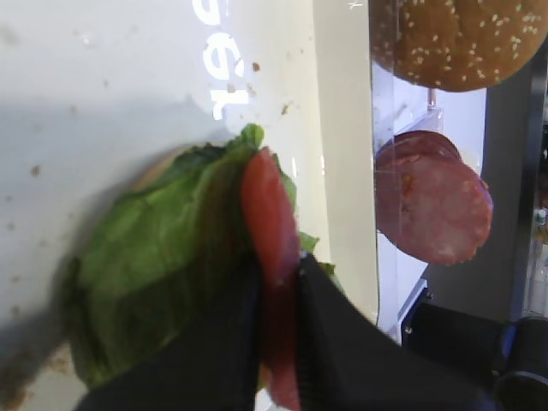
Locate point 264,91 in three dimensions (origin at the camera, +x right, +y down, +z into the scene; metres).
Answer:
(-0.004, -0.038, 0.170)

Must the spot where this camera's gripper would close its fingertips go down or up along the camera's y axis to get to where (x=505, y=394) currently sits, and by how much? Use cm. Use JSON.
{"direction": "down", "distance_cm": 16.4}

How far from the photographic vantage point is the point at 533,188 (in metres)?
1.277

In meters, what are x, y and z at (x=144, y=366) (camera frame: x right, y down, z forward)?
(-0.020, 0.028, 0.065)

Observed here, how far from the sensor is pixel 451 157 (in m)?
0.223

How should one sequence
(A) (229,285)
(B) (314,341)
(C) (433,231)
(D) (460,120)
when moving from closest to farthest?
1. (B) (314,341)
2. (A) (229,285)
3. (C) (433,231)
4. (D) (460,120)

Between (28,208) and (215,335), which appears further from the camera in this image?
(28,208)

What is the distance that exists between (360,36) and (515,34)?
0.068 meters

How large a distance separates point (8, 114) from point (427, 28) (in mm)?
174

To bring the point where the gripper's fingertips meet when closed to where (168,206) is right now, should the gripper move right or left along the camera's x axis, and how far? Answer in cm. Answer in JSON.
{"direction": "left", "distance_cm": 2.8}

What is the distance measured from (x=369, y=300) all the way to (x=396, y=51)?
134mm

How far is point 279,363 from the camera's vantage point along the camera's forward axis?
0.109m

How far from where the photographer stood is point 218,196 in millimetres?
111

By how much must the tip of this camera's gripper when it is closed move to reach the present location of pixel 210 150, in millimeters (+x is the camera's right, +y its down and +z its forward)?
(-20, -38, 2)

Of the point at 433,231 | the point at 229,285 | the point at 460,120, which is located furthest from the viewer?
the point at 460,120

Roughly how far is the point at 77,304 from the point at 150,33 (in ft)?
0.255

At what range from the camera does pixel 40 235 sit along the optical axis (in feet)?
0.341

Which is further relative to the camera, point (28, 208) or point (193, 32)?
point (193, 32)

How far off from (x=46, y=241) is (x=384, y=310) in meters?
0.193

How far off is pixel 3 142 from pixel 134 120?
0.114 ft

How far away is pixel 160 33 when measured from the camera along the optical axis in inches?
5.00

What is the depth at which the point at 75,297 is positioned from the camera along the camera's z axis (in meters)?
0.108

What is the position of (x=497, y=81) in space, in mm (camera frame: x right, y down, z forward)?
(109, -51, 207)

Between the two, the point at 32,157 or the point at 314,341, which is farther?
the point at 32,157

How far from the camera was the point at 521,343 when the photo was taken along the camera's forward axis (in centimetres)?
41.3

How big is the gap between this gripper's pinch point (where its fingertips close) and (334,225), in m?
0.113

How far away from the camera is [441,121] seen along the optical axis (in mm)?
378
